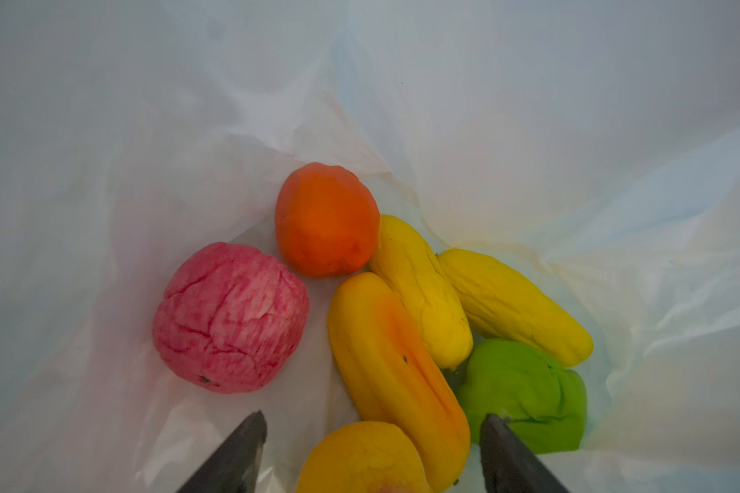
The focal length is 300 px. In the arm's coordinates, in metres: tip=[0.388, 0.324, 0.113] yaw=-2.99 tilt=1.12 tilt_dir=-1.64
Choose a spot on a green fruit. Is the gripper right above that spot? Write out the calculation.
Green fruit: pixel (518, 384)
Where the gripper would land: (316, 444)
Error right in the picture ≈ 0.121 m
Error up in the picture ≈ 0.032 m
Picture right, in the arm's axes = (cos(yaw), sin(yaw)) = (cos(-2.99), sin(-2.99)) = (-0.989, -0.151)
Picture up, in the arm's axes = (-sin(yaw), cos(yaw)) = (0.151, -0.989)
Move = error right · picture right + error up · picture up = 0.121 · (-0.989, -0.151) + 0.032 · (0.151, -0.989) = (-0.115, -0.050) m
Target = tip + move = (0.388, 0.324) + (-0.115, -0.050) = (0.273, 0.274) m
Distance to move = √((-0.115)² + (-0.050)²) = 0.125 m
Lined up (within 0.02 m)? 0.125 ≥ 0.02, so no
